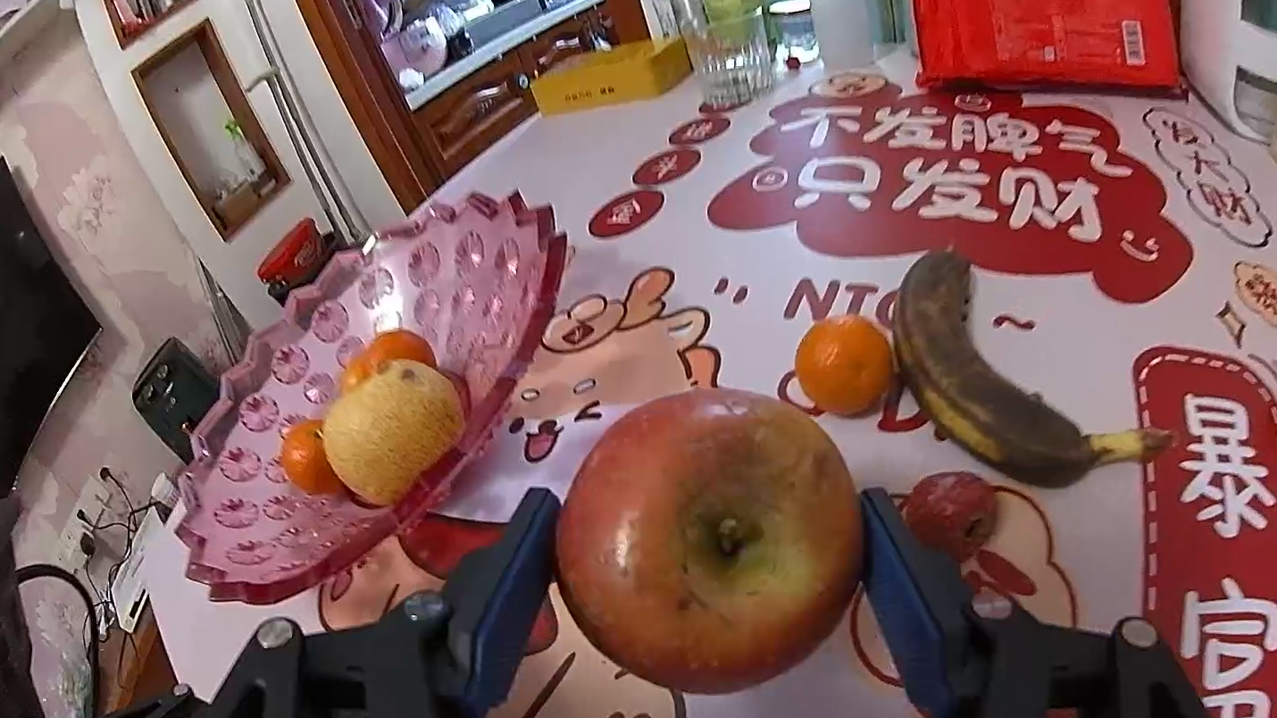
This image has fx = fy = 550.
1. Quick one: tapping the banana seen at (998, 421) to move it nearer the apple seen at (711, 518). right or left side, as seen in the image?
right
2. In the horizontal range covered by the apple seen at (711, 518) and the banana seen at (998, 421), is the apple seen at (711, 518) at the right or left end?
left
